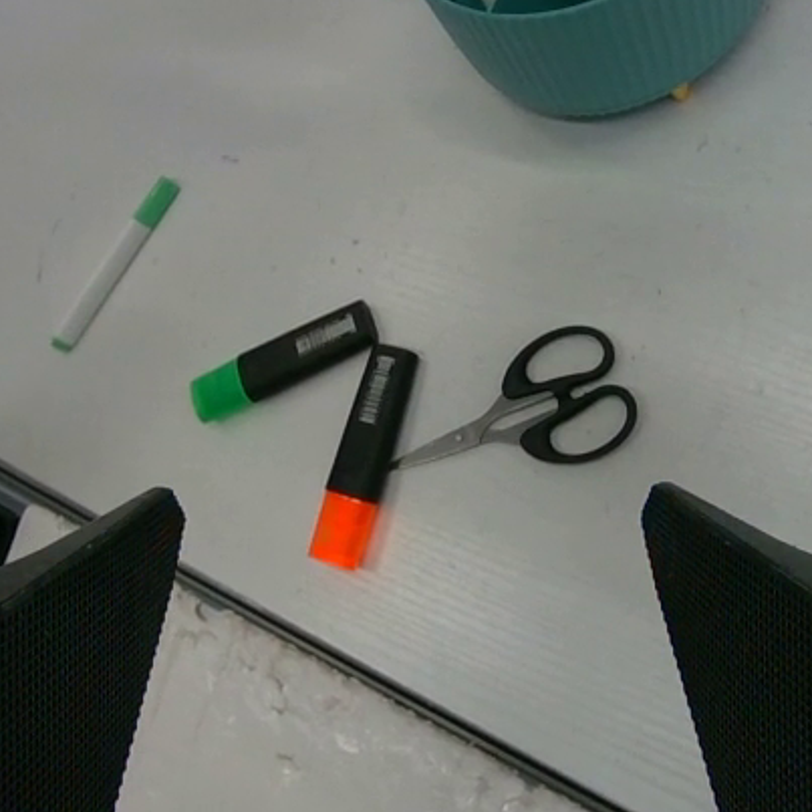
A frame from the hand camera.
Query: Measure the width of the orange highlighter from the image. [meters] Reply in plain English.
Result: 0.025 m or so.
Query: Please, the length of the orange highlighter? [meters] Reply in plain English.
Result: That's around 0.104 m.
Query: Estimate how far from the lens the orange highlighter is. [meters] Reply in plain English.
Result: Its depth is about 0.362 m.
Query: please estimate depth for the scissors
[meters] Reply in plain English.
Result: It's 0.347 m away.
